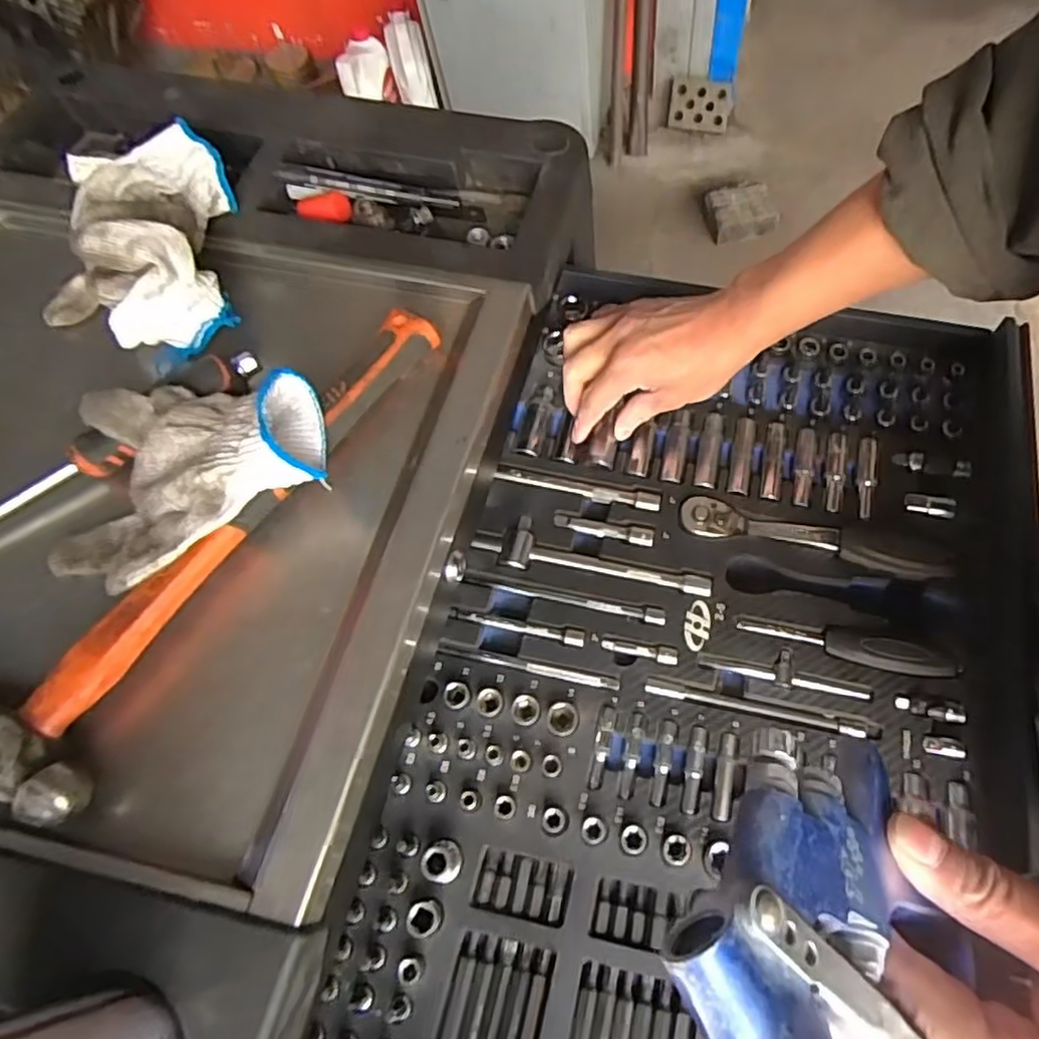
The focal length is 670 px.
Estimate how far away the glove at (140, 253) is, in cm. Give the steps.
Opposite edges: (180, 121), (182, 355)
Actual size: about 15.4 cm
Size in the image = sqrt((182 - 180)^2 + (355 - 121)^2) = 234 px
Distance from the camera = focal length * actual size / size in the image = 670 * 15.4 / 234 = 44.1 cm
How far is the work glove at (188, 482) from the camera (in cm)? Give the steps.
Opposite edges: (80, 416), (324, 416)
Actual size: about 13.5 cm
Size in the image = 324 - 80 = 244 px
Distance from the camera = focal length * actual size / size in the image = 670 * 13.5 / 244 = 37.1 cm
